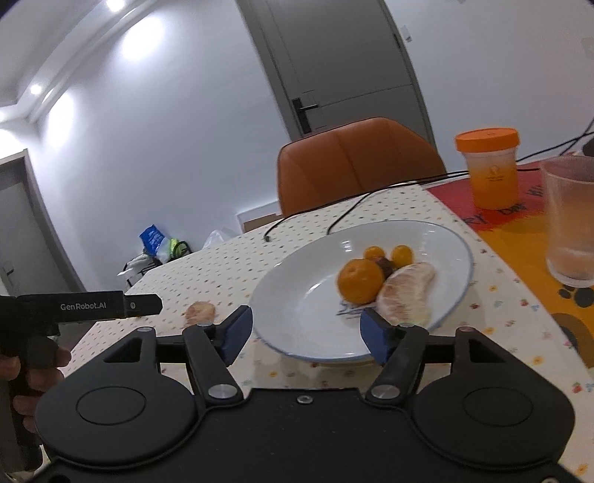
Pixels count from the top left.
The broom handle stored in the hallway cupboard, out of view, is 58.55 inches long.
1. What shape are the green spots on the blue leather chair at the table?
The chair is plain brown, without spots.
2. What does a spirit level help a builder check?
It helps check whether a surface is perfectly horizontal or vertical.
3. Estimate the camera's range to the white plate at <297, 297>. (Unit: centimetres) Round it. Say it as you would aloud.
Twenty-nine centimetres
4. Which has the larger distance to the camera, the point at <309, 80> or the point at <531, 207>?
The point at <309, 80>
5. If you measured from the camera, would the orange-lidded jar at <490, 169> or the orange-red mat at <519, 237> be closer?
The orange-red mat
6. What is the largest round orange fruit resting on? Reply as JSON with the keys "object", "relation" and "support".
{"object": "round orange fruit", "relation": "on", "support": "white plate"}
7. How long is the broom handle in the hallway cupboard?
The broom handle is 58.55 inches long.
8. Which of the orange mandarin at <360, 281> or the point at <216, 104> is the shorter distance from the camera?
The orange mandarin at <360, 281>
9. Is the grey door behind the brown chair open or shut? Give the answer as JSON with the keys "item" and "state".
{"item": "grey door", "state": "shut"}
